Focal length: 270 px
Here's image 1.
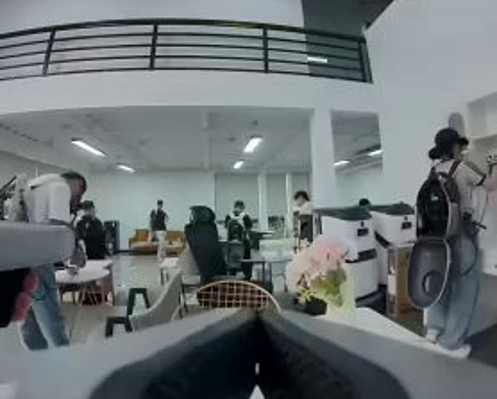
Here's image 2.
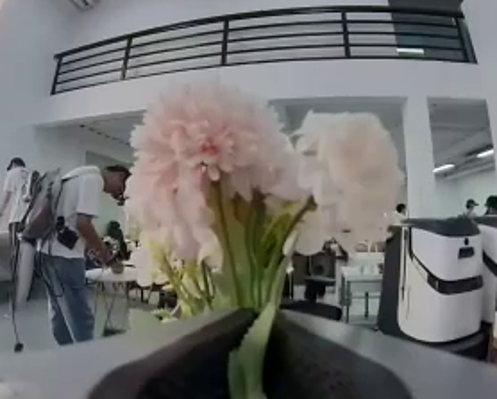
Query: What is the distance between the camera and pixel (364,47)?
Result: 2.82 m
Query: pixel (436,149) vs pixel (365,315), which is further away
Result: pixel (436,149)
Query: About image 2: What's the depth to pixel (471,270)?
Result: 1.54 m
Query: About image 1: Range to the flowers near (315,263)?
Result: 0.53 m
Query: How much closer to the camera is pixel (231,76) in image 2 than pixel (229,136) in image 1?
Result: 2.16 m
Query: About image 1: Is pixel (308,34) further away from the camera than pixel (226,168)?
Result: no
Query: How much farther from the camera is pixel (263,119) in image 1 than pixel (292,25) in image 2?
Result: 1.34 m
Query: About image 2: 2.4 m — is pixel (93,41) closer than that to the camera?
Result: no
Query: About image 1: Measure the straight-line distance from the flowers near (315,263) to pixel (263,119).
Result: 4.07 m
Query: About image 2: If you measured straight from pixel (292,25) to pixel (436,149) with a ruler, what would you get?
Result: 4.32 m
